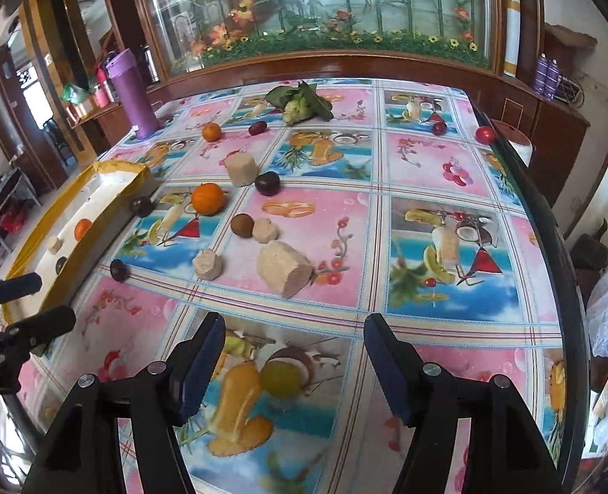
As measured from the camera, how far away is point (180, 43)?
100.4 cm

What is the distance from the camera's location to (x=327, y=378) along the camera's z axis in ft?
0.498

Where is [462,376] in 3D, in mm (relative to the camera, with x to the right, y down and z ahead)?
(109, 87, 136)

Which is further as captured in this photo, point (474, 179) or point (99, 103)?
point (99, 103)

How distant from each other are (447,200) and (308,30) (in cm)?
120.6

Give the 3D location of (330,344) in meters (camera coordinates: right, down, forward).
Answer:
(0.018, 0.066, 0.166)

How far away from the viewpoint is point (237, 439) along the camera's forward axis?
127 millimetres

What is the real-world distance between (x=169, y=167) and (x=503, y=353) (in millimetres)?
459

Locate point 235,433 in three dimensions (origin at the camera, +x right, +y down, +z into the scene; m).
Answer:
(-0.042, 0.119, 0.130)

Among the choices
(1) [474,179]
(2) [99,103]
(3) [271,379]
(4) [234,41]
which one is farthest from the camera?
(2) [99,103]

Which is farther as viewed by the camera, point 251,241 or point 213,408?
point 251,241

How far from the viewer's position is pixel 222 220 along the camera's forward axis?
25.5 centimetres

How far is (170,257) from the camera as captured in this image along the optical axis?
0.232m

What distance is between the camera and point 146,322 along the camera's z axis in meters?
0.187

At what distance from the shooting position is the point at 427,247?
207 mm

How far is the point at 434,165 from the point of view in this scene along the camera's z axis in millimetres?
280

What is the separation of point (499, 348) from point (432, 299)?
6.9 cm

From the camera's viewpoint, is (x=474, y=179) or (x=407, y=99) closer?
(x=474, y=179)

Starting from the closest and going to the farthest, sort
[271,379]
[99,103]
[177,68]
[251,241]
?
1. [271,379]
2. [251,241]
3. [177,68]
4. [99,103]

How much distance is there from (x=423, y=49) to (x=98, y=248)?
136.3 centimetres

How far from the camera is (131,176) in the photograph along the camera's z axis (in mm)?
322

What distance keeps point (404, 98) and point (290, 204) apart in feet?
1.076

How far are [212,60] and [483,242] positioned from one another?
1468 mm
